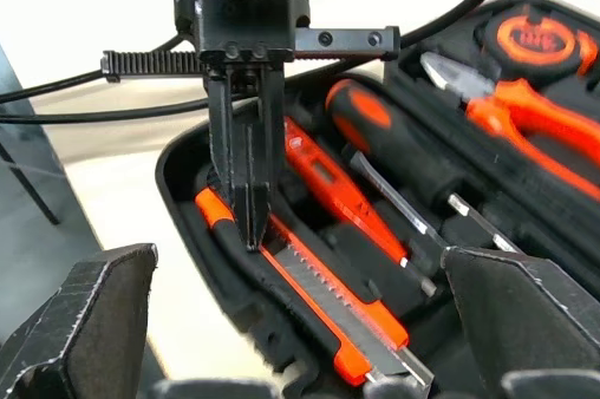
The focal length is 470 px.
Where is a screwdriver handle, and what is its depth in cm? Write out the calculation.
Position in the image: (373, 124)
Endpoints: (373, 163), (411, 120)
Size in pixels = sqrt((411 - 373)^2 + (163 - 120)^2) = 57 px
True size: about 3.1 cm
Distance from the camera = focal length * true size / size in pixels = 470 * 3.1 / 57 = 25.6 cm
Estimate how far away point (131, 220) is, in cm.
24.4
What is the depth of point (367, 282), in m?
0.199
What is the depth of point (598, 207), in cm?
21.0
